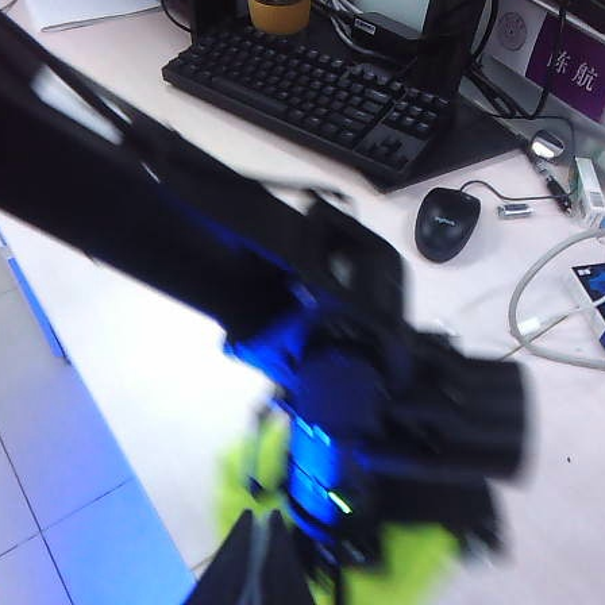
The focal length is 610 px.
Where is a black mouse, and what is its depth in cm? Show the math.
Pixel: (449, 214)
Edges: (417, 214), (471, 235)
Span in pixels = √((471 − 417)² + (235 − 214)²) = 58 px
Real span ≈ 6.0 cm
Distance = focal length × real span ÷ span in pixels = 610 × 6.0 ÷ 58 = 63.1 cm
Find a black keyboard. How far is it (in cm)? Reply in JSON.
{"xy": [353, 112], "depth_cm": 72.9}
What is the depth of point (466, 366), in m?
0.28
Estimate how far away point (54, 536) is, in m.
1.17
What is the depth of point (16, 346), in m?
1.44
